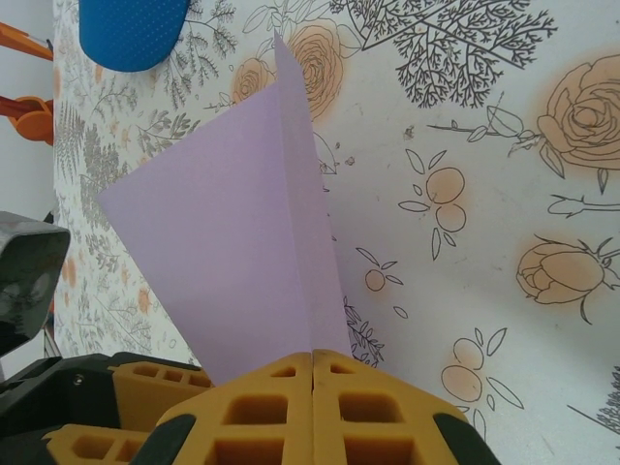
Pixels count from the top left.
[INFO] the point at (108, 240) distance from the blue cap @ (131, 29) (cm): 20.0
[INFO] lens-to-point at (108, 240) distance (cm): 36.4
[INFO] the point at (26, 73) / the point at (508, 294) distance (cm): 66.0
[INFO] farther target (the point at (51, 54), the blue cap @ (131, 29)): point at (51, 54)
[INFO] the point at (250, 84) distance from viewpoint (cm): 18.8
